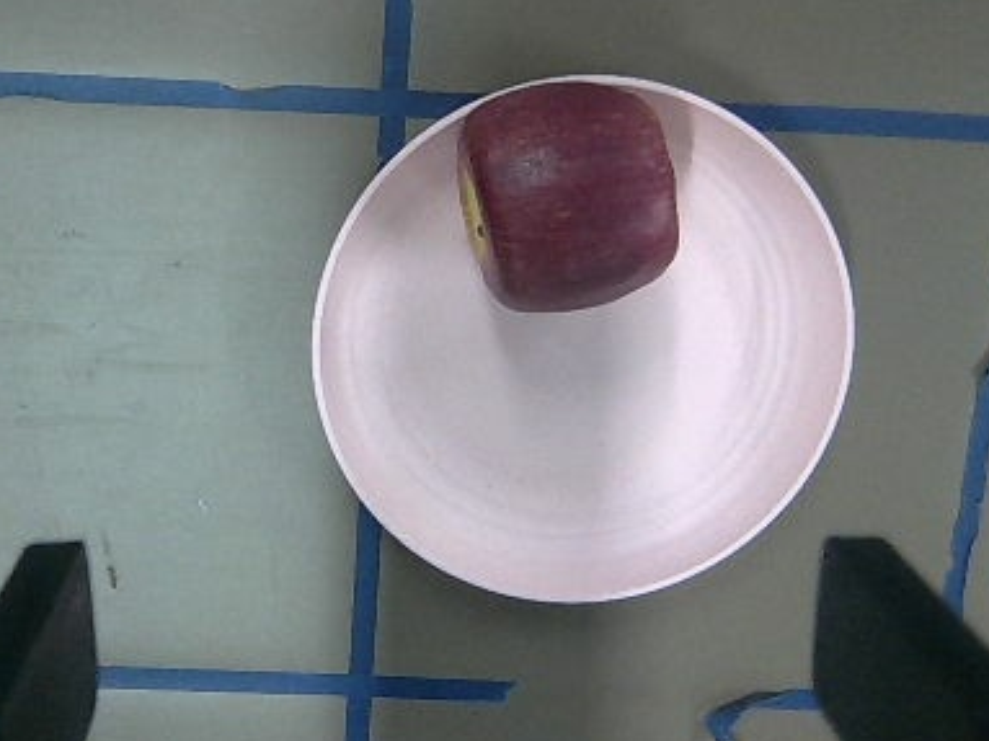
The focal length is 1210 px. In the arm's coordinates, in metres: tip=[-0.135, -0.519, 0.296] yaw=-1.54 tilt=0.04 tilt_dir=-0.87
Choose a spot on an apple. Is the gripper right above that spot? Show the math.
Apple: pixel (564, 158)
Where the gripper would land: (389, 241)
Offset right in the picture ≈ 0.053 m
Offset up in the picture ≈ 0.034 m
Picture right, in the arm's axes = (cos(yaw), sin(yaw)) = (cos(-1.54), sin(-1.54)) = (0.031, -1.000)
Picture up, in the arm's axes = (-sin(yaw), cos(yaw)) = (1.000, 0.031)
Move = offset right × picture right + offset up × picture up = 0.053 × (0.031, -1.000) + 0.034 × (1.000, 0.031) = (0.036, -0.052) m
New position = tip + move = (-0.135, -0.519) + (0.036, -0.052) = (-0.099, -0.571) m
Distance to move = √(0.036² + (-0.052)²) = 0.063 m
Lined up (within 0.02 m)? 0.063 ≥ 0.02, so no
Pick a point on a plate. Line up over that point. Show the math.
Plate: pixel (569, 455)
Where the gripper would land: (389, 241)
Offset right in the picture ≈ 0.070 m
Offset up in the picture ≈ -0.088 m
Picture right, in the arm's axes = (cos(yaw), sin(yaw)) = (cos(-1.54), sin(-1.54)) = (0.031, -1.000)
Picture up, in the arm's axes = (-sin(yaw), cos(yaw)) = (1.000, 0.031)
Move = offset right × picture right + offset up × picture up = 0.070 × (0.031, -1.000) + (-0.088) × (1.000, 0.031) = (-0.086, -0.073) m
New position = tip + move = (-0.135, -0.519) + (-0.086, -0.073) = (-0.221, -0.592) m
Distance to move = √((-0.086)² + (-0.073)²) = 0.113 m
Lined up to begin with (within 0.02 m)? 0.113 ≥ 0.02, so no
